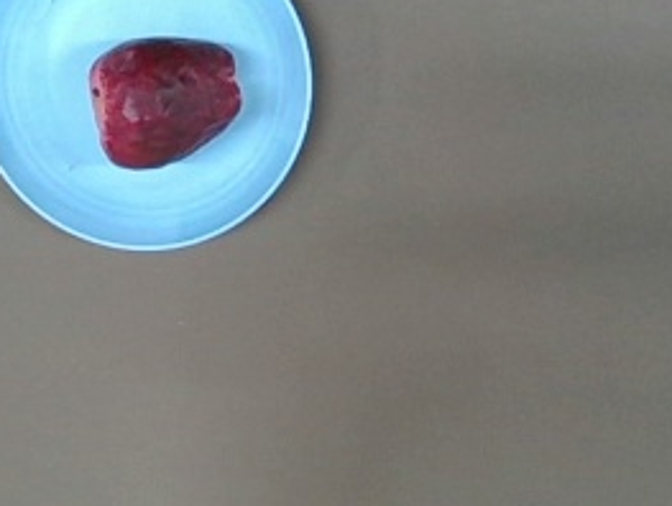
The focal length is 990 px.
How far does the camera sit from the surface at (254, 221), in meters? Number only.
0.616
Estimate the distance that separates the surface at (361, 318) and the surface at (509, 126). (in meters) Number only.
0.152
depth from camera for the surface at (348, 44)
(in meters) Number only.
0.586
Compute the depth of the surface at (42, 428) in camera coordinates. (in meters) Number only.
0.654
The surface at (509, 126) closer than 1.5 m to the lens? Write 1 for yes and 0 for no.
1
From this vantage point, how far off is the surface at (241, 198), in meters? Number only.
0.593
